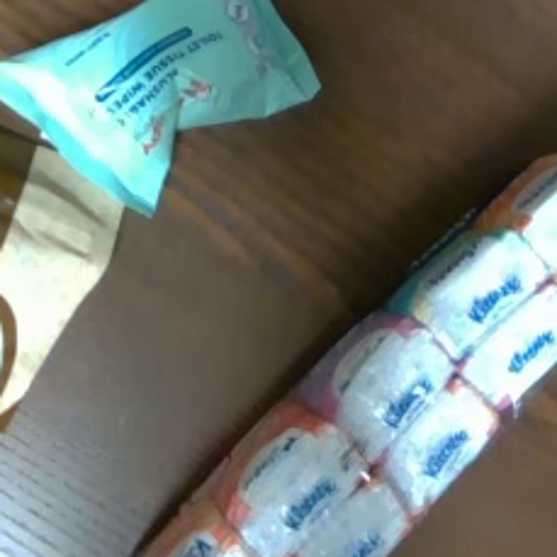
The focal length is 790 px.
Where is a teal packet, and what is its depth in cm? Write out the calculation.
Position in the image: (195, 64)
Edge pixels: (59, 147), (273, 8)
Span in pixels = √((273 - 59)² + (147 - 8)²) = 255 px
Real span ≈ 11.5 cm
Depth = focal length · real span / span in pixels = 790 · 11.5 / 255 = 35.6 cm
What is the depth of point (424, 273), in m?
0.335
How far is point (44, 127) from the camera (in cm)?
32.3
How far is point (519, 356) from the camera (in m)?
0.317
